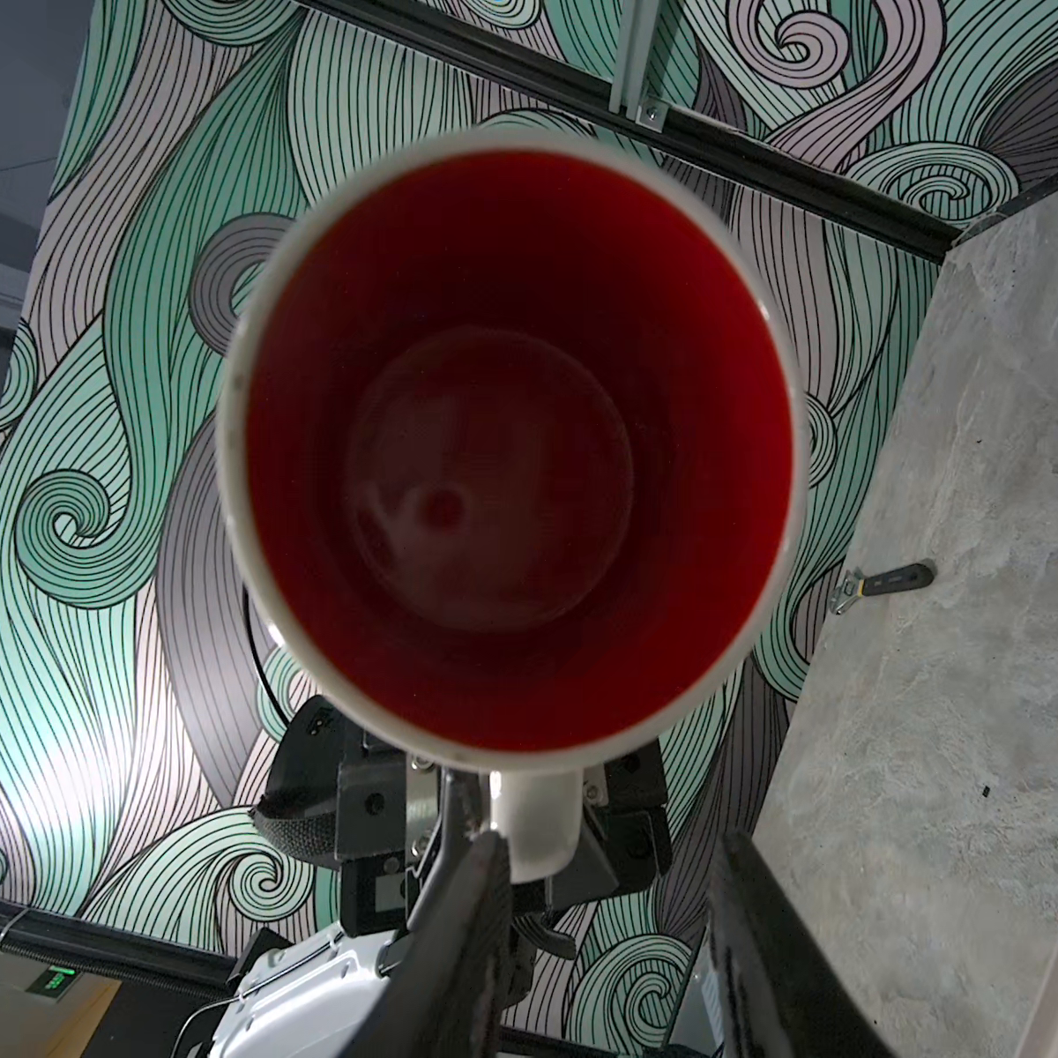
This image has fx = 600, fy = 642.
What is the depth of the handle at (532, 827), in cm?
10.9
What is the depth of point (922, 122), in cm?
54.7
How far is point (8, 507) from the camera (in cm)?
65.2
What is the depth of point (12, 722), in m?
0.67
